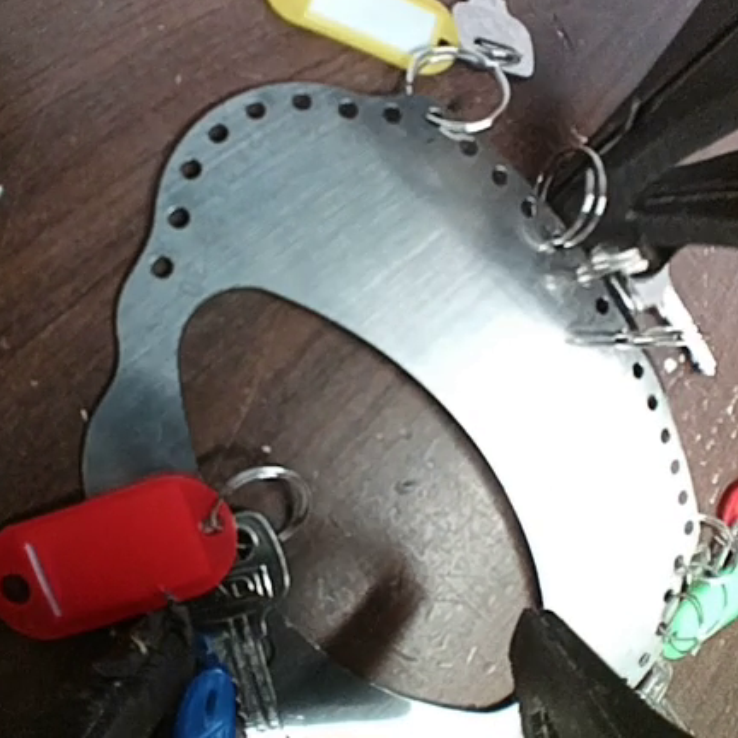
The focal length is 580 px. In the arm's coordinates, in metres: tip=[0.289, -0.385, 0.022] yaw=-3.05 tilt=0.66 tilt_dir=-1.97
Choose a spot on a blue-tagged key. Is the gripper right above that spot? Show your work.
Blue-tagged key: at (207, 708)
Where the gripper would land: (332, 618)
Error right in the picture ≈ -0.026 m
Error up in the picture ≈ -0.013 m
Picture right, in the arm's axes = (cos(yaw), sin(yaw)) = (cos(-3.05), sin(-3.05)) = (-0.996, -0.091)
Picture up, in the arm's axes = (-sin(yaw), cos(yaw)) = (0.091, -0.996)
Move = error right * picture right + error up * picture up = -0.026 * (-0.996, -0.091) + (-0.013) * (0.091, -0.996) = (0.025, 0.015) m
Target = tip + move = (0.289, -0.385) + (0.025, 0.015) = (0.314, -0.370) m
Length of the move = sqrt(0.025^2 + 0.015^2) = 0.029 m
Lined up (within 0.02 m)? 0.029 >= 0.02, so no
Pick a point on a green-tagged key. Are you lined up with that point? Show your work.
Green-tagged key: at (713, 602)
Where the gripper would land: (332, 618)
Error right in the picture ≈ 0.121 m
Error up in the picture ≈ -0.019 m (measured parallel to the ground, though from here the point appears above the landing spot)
Picture right, in the arm's axes = (cos(yaw), sin(yaw)) = (cos(-3.05), sin(-3.05)) = (-0.996, -0.091)
Picture up, in the arm's axes = (-sin(yaw), cos(yaw)) = (0.091, -0.996)
Move = error right * picture right + error up * picture up = 0.121 * (-0.996, -0.091) + (-0.019) * (0.091, -0.996) = (-0.122, 0.008) m
Target = tip + move = (0.289, -0.385) + (-0.122, 0.008) = (0.167, -0.377) m
Length of the move = sqrt((-0.122)^2 + 0.008^2) = 0.122 m
Lined up (within 0.02 m)? 0.122 >= 0.02, so no
